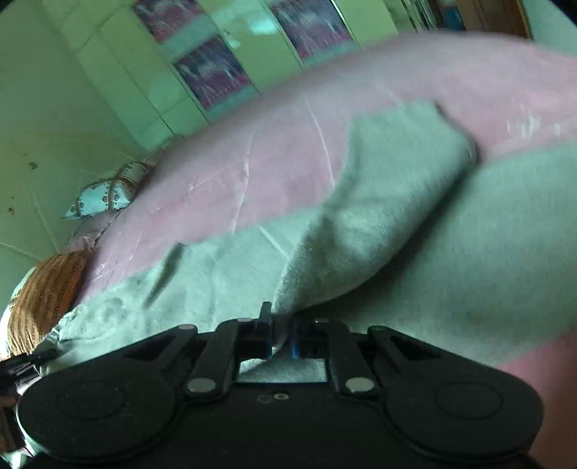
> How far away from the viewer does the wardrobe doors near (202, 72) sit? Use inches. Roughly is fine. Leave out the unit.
58
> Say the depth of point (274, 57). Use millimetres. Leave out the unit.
1446
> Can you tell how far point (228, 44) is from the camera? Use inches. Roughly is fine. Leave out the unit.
54
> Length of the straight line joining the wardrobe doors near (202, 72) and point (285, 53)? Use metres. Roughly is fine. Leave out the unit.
0.57
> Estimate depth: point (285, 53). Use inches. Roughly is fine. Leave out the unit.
56
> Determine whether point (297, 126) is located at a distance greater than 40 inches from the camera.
no
